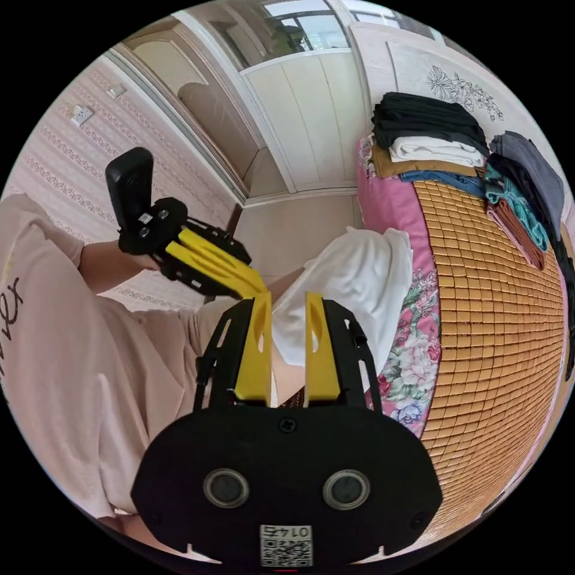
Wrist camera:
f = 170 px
Depth estimate for point (408, 411), please. (Unit: inches) Leave out the unit.
10.7
From where the camera stands, is point (398, 349) or point (229, 360) closer?
point (229, 360)
What is the distance between the camera and point (314, 369) (inches)? Leave out the unit.
2.6
If you stretched a string from point (191, 422) straight to point (403, 385), how long would it be (inches)? Leave out the unit.
17.1
Does point (317, 374) lie farther from the camera than point (403, 385)? Reply YES or NO.
NO
depth of point (191, 422)
(Unit: inches) Leave out the unit.
1.6
How far apart are point (408, 411) and point (314, 369) in real space, point to point (inches)? Leave out the unit.
16.7
